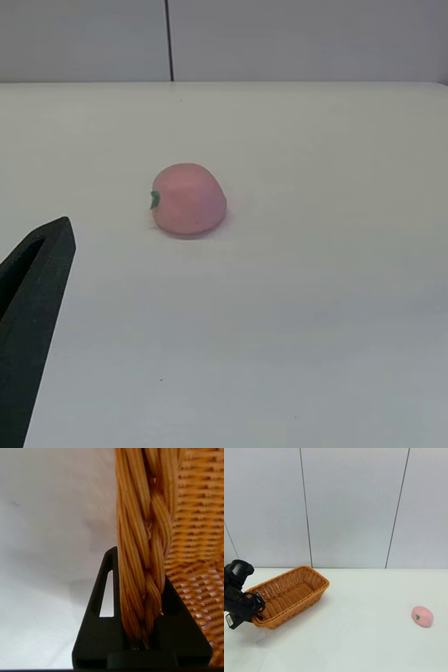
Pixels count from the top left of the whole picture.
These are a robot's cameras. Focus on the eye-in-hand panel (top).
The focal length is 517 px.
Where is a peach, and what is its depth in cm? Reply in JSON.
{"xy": [189, 199], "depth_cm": 42.7}
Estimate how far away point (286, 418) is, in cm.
30.7
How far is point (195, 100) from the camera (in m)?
0.63
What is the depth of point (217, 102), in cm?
62.2
